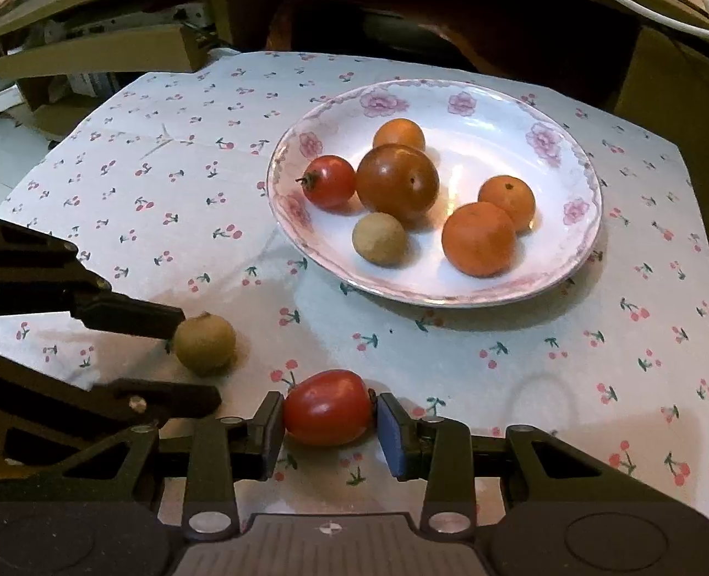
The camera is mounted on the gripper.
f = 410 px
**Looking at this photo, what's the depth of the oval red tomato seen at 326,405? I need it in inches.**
5.1

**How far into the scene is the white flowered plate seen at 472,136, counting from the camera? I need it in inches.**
9.9

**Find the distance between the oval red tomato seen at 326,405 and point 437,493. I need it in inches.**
2.8

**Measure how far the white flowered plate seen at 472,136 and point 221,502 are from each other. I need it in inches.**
10.1

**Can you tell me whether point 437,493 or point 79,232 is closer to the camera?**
point 437,493

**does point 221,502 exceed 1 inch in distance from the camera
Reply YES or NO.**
YES

